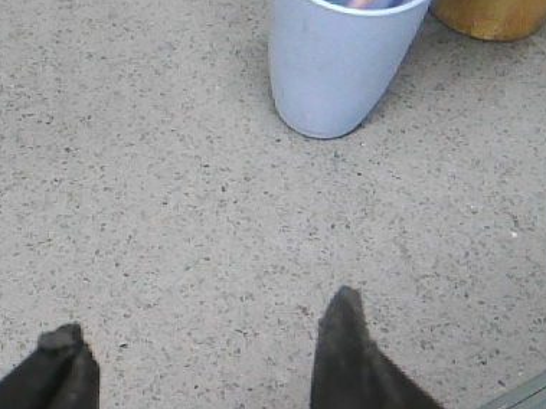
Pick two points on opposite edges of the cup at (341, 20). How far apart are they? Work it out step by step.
Real size ~ 7.1 cm
Endpoints: (269, 16), (419, 26)
Apparent size = sqrt((419 - 269)**2 + (26 - 16)**2) = 150 px
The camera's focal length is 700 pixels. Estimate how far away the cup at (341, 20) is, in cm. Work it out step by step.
Distance = focal length * real size / apparent size = 700 * 7.1 / 150 = 33.1 cm
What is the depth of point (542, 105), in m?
0.427
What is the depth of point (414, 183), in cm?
39.2
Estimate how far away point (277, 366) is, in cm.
33.2
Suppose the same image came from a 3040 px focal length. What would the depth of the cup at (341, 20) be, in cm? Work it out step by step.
Distance = focal length * real size / apparent size = 3040 * 7.1 / 150 = 143.9 cm
